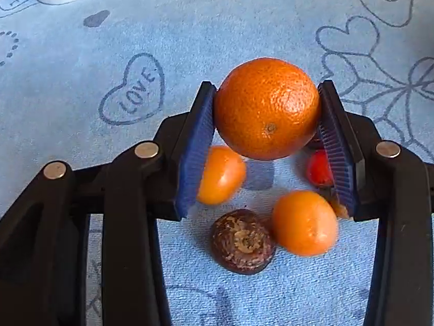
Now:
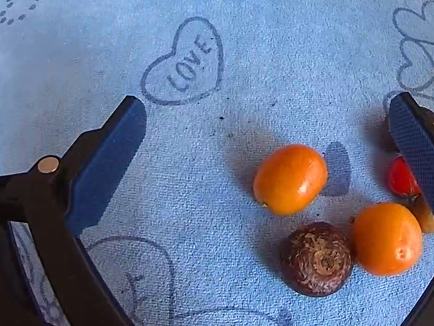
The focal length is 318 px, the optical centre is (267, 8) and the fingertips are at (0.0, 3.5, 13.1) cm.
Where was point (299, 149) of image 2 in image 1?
[218, 149]
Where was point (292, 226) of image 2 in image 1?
[220, 214]
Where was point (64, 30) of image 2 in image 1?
[37, 72]
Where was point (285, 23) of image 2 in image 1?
[216, 51]
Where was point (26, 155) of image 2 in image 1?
[11, 174]
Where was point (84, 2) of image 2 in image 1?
[52, 48]
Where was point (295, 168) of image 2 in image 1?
[214, 163]
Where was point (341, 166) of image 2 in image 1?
[265, 165]
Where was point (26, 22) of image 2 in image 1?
[5, 68]
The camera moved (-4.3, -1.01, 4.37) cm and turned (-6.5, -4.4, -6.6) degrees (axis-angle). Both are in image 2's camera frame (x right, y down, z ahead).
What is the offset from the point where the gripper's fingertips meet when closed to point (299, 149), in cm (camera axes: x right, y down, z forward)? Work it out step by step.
Same point in image 1: (218, 149)
Lens distortion: too large to triangulate
Estimated depth ≈ 15.5 cm
Right of the camera ≈ 1.7 cm
Down from the camera ≈ 7.5 cm
From the fingertips = (right, down, depth) - fingertips = (1.7, 7.5, 15.5) - (0.0, 3.5, 13.1) = (1.7, 4.0, 2.4) cm
Would closing now pinch that exact spot? no
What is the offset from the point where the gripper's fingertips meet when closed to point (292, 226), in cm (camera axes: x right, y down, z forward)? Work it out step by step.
Same point in image 1: (220, 214)
Lens distortion: large, but it mostly cancels out here
Corrected for the turn = (220, 214) rotated by (6.5, 4.4, 6.6) degrees = (227, 160)
Shift in y = 160 - 226 = -66 px
Pixels from centre = 160 - 8 = 152 px
Depth = (focal length · move down - pixels from centre · move ahead) / shift = (318 · (-1.01) - 152 · 4.37) / (-66) = (-321.18 - 664.24) / (-66) = -985.42 / (-66) = 14.9 cm
Right of the camera ≈ 1.4 cm
Down from the camera ≈ 12.4 cm
From the fingertips = (right, down, depth) - fingertips = (1.4, 12.4, 14.9) - (0.0, 3.5, 13.1) = (1.4, 8.9, 1.8) cm
Would closing now pinch that exact spot? no
